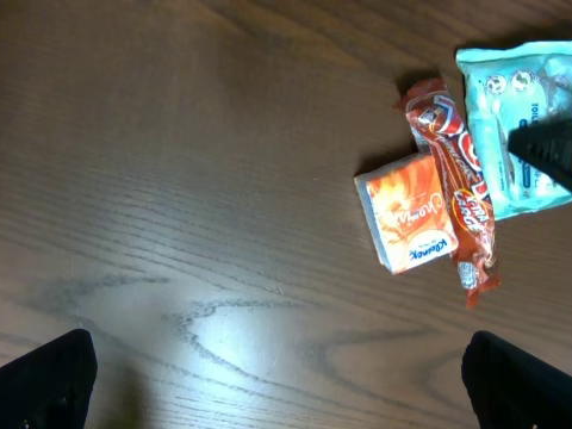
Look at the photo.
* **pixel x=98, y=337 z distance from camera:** 28.7 cm
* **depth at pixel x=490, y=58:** 26.9 cm
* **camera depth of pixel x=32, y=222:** 26.3 cm
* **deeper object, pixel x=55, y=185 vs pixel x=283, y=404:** Pixel x=283, y=404
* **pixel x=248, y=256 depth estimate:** 28.9 cm
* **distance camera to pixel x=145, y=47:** 24.9 cm
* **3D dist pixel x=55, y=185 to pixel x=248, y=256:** 14.2 cm
